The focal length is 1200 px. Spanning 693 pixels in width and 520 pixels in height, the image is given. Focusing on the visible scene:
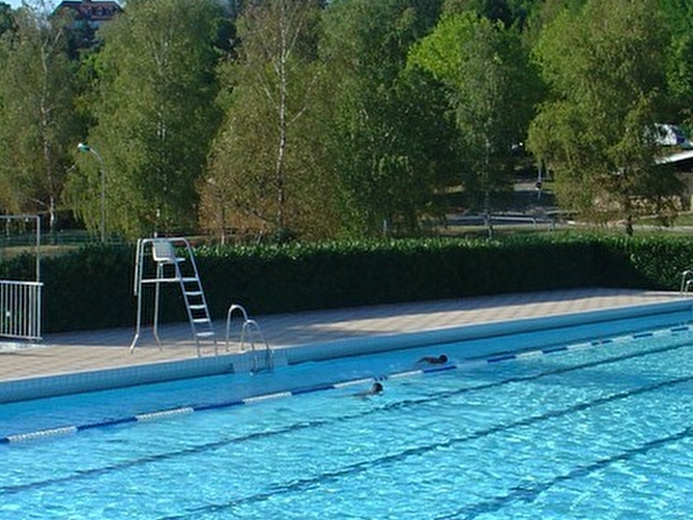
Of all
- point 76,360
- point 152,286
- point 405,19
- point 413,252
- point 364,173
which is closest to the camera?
point 76,360

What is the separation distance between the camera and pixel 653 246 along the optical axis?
94.4 ft

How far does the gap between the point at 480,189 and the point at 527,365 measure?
96.8 feet

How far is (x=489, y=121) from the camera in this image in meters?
47.0

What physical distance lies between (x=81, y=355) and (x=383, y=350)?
478cm

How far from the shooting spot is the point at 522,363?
18.4 metres

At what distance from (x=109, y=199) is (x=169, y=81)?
4.40 metres

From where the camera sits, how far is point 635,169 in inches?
1369

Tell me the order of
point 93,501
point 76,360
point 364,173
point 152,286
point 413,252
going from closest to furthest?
point 93,501
point 76,360
point 152,286
point 413,252
point 364,173

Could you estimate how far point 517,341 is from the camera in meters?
20.5

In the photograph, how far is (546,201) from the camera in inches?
2323

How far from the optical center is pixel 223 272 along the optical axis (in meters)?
20.7

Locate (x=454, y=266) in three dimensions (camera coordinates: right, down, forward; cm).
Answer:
(231, 14, 2557)

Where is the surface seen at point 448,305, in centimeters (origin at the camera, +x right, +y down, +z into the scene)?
(206, 91, 2426)

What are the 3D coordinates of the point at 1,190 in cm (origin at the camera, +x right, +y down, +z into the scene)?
(-1366, -276, 4950)

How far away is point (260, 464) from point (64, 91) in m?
40.4

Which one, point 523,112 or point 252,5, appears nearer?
point 252,5

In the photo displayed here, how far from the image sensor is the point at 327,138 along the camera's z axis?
3497 cm

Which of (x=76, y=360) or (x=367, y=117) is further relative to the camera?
(x=367, y=117)

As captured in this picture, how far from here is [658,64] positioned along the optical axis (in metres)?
35.1

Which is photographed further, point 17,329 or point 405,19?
point 405,19

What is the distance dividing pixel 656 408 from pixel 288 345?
5.65 meters

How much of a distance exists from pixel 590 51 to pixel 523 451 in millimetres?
24925
